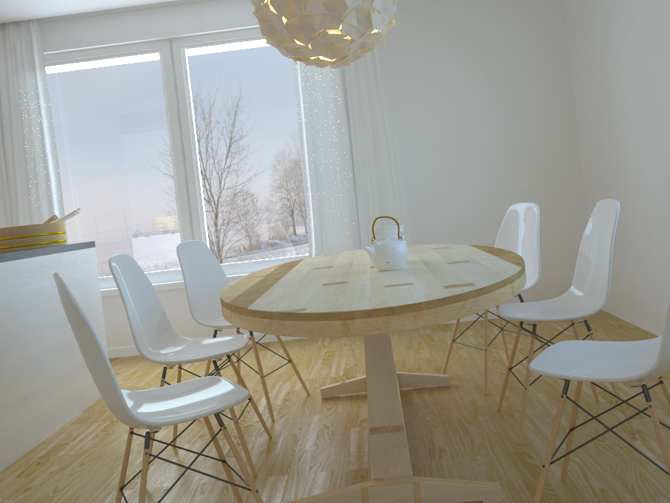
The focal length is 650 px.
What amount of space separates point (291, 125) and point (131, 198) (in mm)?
1415

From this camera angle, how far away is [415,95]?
4972 mm

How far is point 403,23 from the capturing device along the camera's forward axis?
4.93 meters

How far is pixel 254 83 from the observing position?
512cm

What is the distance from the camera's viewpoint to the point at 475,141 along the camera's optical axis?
4974mm

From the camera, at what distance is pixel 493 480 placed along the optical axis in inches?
90.4

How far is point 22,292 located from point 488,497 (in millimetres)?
2392

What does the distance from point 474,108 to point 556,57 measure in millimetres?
736

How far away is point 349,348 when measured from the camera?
181 inches

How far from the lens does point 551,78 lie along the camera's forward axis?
16.1ft

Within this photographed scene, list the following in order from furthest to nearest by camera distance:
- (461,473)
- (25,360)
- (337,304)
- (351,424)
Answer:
(25,360), (351,424), (461,473), (337,304)

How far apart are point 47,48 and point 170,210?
160cm

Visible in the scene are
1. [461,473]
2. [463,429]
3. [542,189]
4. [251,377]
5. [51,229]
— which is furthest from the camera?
[542,189]

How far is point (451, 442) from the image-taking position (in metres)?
2.69

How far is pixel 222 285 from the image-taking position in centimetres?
366

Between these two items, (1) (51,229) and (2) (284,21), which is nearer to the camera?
(2) (284,21)

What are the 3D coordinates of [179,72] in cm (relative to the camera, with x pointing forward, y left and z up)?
(511, 123, 142)

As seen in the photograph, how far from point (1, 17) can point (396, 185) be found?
10.7 feet

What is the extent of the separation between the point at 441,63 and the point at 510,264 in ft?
9.97

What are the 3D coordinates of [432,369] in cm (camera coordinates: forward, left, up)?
(381, -56, -68)

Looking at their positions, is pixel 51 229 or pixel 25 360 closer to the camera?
pixel 25 360

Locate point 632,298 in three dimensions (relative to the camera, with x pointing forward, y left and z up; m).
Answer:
(4.29, -1.95, -0.31)

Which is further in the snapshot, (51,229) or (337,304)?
(51,229)
